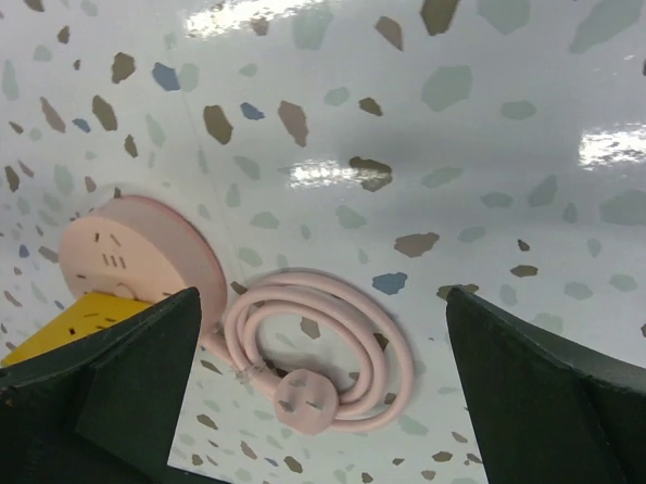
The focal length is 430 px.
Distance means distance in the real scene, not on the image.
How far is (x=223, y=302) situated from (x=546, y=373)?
0.207 m

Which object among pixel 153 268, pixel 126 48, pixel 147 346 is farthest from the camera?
pixel 153 268

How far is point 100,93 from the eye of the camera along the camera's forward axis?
0.728 feet

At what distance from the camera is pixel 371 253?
206mm

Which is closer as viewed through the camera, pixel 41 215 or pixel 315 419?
pixel 315 419

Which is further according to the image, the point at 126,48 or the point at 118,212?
the point at 118,212

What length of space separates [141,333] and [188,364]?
0.038 meters

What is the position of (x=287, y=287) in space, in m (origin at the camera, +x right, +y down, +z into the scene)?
(-0.020, 0.025, 0.236)

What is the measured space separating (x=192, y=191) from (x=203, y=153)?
0.082ft

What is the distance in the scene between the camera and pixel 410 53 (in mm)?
158

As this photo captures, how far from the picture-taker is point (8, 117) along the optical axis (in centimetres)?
25.7

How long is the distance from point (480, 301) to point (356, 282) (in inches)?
3.74

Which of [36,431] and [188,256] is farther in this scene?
[188,256]

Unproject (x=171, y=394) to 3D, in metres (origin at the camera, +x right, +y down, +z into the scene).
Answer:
(-0.043, 0.044, 0.121)

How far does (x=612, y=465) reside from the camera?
2.50 inches

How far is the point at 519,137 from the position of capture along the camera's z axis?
0.517 ft

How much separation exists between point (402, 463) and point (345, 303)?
0.128 meters

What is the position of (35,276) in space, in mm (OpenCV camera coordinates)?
(-226, 27, 333)

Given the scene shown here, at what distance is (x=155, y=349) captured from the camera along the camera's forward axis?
0.362 ft

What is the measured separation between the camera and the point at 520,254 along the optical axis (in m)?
0.179

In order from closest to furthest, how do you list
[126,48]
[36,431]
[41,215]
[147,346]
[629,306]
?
[36,431] → [147,346] → [629,306] → [126,48] → [41,215]

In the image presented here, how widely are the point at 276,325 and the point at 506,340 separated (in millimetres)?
175

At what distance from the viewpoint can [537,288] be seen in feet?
0.600
